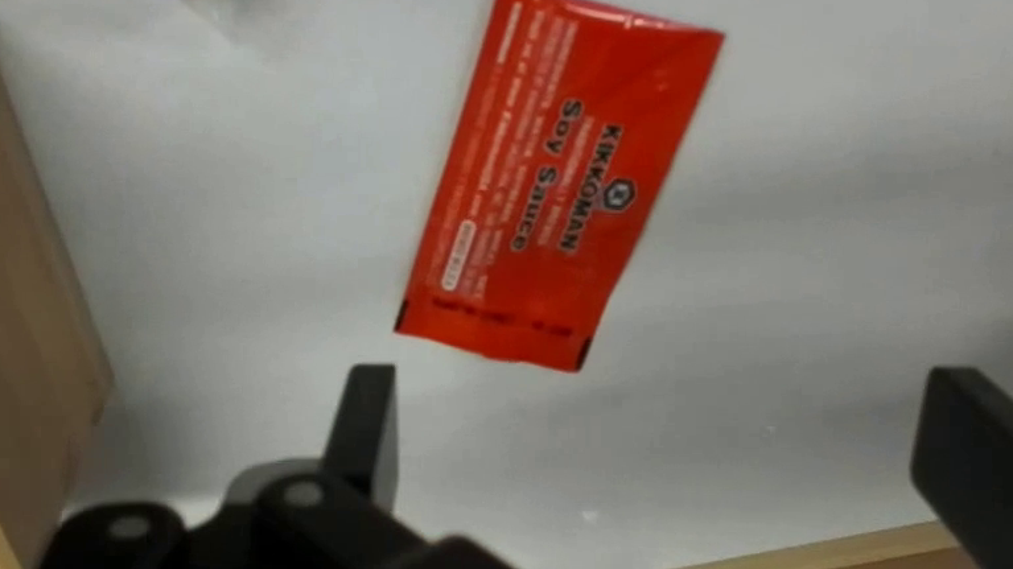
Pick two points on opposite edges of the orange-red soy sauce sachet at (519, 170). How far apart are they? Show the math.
Actual size ≈ 4.5 cm
Endpoints: (449, 149), (651, 210)
Size in the image = √((651 − 449)² + (210 − 149)²) = 211 px
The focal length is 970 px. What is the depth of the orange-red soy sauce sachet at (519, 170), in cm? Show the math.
Depth = focal length × actual size ÷ size in the image = 970 × 4.5 ÷ 211 = 20.7 cm
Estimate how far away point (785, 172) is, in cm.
20.5
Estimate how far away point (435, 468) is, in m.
0.247
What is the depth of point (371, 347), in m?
0.225
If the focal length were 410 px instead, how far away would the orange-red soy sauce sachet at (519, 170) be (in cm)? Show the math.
Depth = focal length × actual size ÷ size in the image = 410 × 4.5 ÷ 211 = 8.7 cm
